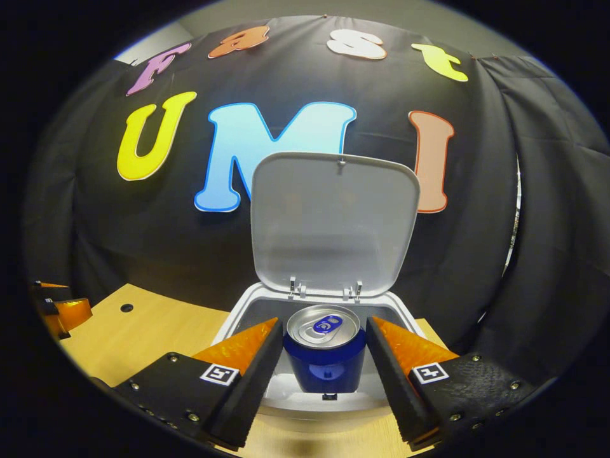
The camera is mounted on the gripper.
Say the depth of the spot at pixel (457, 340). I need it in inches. 17.8 inches from the camera.
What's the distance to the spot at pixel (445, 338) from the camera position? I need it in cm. It's roughly 46.2 centimeters from the lens.
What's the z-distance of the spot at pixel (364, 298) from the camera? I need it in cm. That's 23.8 centimeters.
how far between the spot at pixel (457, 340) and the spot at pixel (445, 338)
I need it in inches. Around 2.7 inches, point to point.
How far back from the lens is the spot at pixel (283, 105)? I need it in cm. Depth: 36.5 centimeters.
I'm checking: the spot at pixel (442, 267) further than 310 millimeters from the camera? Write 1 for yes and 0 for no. 1
